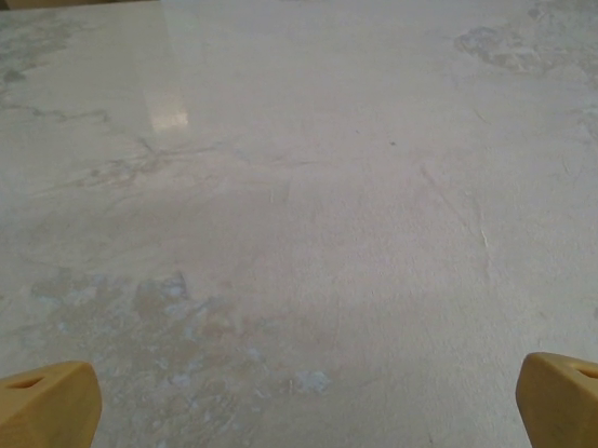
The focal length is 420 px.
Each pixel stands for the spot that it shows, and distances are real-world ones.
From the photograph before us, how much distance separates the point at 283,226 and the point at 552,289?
13.3 centimetres

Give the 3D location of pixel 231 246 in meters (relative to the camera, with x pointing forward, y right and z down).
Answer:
(0.215, -0.034, 0.012)

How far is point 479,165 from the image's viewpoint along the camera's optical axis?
25.4 cm

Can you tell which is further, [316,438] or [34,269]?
[34,269]

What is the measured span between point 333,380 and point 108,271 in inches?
4.70

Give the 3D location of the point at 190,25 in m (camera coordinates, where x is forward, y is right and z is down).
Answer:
(0.381, -0.099, -0.181)

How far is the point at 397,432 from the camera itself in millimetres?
157

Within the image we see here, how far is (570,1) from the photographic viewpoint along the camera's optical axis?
0.41 m

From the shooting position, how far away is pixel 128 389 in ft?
0.55

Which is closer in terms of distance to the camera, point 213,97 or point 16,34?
point 213,97

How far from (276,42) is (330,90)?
0.09 metres

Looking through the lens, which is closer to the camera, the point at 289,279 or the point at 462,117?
the point at 289,279

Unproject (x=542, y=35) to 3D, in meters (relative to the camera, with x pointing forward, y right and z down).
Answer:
(0.366, 0.215, -0.167)

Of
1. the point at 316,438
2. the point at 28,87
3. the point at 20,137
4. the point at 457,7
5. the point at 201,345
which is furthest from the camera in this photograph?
the point at 457,7

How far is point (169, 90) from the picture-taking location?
311mm

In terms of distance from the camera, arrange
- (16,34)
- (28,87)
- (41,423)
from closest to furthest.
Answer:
(41,423), (28,87), (16,34)

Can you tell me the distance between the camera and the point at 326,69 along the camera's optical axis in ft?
1.08

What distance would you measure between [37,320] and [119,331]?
39mm

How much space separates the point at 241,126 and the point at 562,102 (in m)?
0.23

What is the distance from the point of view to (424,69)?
1.078ft

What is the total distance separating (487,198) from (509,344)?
89 millimetres

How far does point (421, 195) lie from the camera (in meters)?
0.24

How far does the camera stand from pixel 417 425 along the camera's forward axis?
0.520 feet
